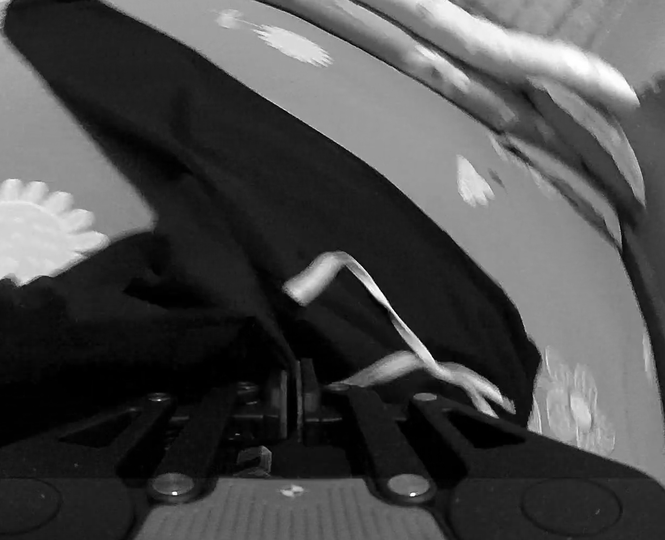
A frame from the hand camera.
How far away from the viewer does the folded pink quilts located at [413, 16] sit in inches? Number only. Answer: 29.3
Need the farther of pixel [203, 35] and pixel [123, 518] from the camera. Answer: pixel [203, 35]
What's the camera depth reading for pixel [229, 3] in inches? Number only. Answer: 26.6
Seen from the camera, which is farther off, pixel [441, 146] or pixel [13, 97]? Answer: pixel [441, 146]
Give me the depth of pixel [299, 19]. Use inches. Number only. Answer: 30.7
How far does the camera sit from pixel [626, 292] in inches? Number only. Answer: 28.9
